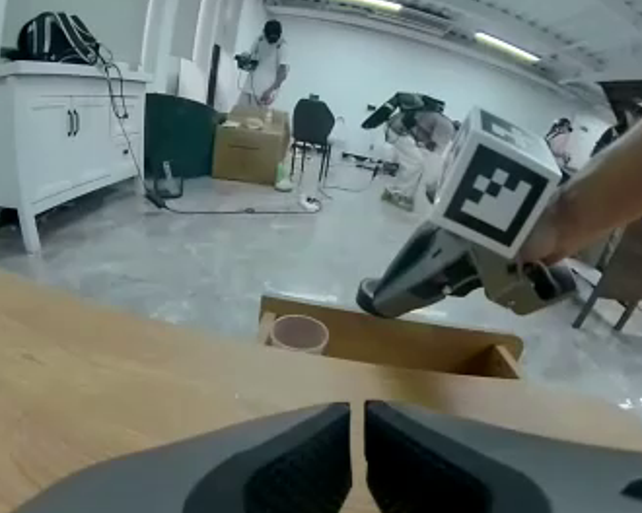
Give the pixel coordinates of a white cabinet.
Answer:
(49, 136)

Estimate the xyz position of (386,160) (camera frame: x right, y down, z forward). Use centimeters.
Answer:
(110.8, -168.8, 489.0)

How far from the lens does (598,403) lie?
0.211 m

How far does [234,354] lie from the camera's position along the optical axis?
23.4 cm

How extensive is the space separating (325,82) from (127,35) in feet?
11.090

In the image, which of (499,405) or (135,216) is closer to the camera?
(499,405)

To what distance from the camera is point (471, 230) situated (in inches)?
6.91

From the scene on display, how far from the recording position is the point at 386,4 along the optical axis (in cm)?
345.2

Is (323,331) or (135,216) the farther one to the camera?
(135,216)

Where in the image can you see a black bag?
(57, 34)

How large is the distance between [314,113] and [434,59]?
323.9 centimetres

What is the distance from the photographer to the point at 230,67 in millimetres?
3704

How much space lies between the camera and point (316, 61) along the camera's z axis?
4487mm

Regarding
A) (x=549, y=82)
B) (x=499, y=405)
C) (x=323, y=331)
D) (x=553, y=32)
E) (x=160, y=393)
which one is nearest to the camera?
(x=160, y=393)

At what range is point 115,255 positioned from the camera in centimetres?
115.5

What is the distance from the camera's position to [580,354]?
967mm

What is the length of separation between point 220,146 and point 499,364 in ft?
8.300

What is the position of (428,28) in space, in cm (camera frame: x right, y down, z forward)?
(167.3, -380.6, 394.6)

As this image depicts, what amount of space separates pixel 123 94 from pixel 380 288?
74.05 inches
